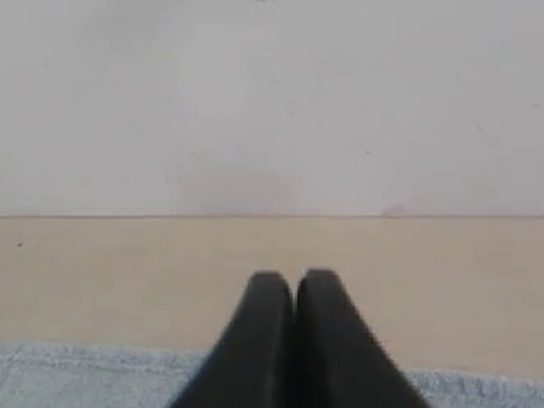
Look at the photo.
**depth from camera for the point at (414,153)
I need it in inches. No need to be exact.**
28

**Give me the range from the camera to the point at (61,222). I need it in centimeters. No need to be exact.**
90

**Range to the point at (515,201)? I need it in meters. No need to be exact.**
0.69

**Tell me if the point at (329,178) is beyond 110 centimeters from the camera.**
No.

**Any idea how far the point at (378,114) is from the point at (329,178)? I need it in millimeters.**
90

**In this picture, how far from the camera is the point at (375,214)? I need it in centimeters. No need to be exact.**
76

